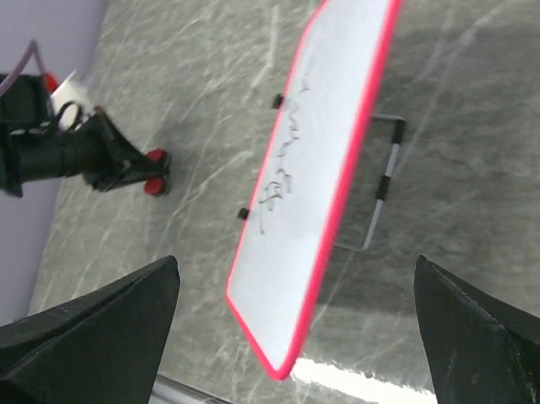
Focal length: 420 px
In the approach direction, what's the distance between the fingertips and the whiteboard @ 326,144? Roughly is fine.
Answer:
Counting only the direction the gripper points, the whiteboard @ 326,144 is ahead of the jaw tips by 14 cm.
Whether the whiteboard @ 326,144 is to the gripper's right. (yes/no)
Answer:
yes
